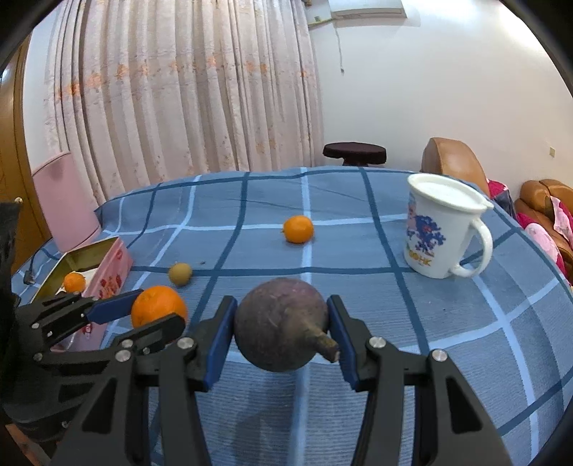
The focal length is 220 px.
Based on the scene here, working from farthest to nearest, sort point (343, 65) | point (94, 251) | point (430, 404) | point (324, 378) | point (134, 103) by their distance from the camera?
1. point (343, 65)
2. point (134, 103)
3. point (94, 251)
4. point (324, 378)
5. point (430, 404)

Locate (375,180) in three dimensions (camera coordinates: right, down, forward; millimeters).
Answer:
(160, -108, 330)

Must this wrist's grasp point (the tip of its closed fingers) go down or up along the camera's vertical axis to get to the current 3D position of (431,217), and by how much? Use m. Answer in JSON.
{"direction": "up", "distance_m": 0.064}

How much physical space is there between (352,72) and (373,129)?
706 millimetres

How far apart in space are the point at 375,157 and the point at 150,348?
2.037 metres

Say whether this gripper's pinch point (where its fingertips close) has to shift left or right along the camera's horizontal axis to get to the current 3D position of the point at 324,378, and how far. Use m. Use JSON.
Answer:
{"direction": "right", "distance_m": 0.031}

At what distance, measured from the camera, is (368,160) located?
1.750 metres

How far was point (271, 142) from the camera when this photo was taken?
1.757 meters

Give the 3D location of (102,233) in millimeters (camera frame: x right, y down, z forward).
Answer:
(-414, -29, 388)

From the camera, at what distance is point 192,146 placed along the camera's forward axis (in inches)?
47.22

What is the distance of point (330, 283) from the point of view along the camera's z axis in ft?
0.714

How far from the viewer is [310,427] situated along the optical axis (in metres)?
0.103

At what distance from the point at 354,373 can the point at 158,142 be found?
134.8 centimetres

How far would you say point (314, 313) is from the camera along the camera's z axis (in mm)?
96

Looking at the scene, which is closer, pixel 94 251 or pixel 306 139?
pixel 94 251

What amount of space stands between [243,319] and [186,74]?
148.4 cm

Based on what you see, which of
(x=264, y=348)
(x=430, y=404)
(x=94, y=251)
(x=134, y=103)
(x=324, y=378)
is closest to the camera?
(x=430, y=404)

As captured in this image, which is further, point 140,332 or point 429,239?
point 429,239

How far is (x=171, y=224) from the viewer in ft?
1.185

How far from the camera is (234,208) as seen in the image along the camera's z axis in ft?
1.188

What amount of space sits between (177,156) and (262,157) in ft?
2.489

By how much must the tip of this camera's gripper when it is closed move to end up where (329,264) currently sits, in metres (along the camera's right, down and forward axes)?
(0.054, -0.015, 0.113)

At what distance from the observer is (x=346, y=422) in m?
0.104

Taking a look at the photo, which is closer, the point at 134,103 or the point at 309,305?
the point at 309,305

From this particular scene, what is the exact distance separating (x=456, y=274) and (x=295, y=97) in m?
2.187

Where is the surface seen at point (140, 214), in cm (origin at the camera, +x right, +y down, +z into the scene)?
(-29.4, -6.7, 39.6)

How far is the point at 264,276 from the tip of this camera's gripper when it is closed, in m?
0.109
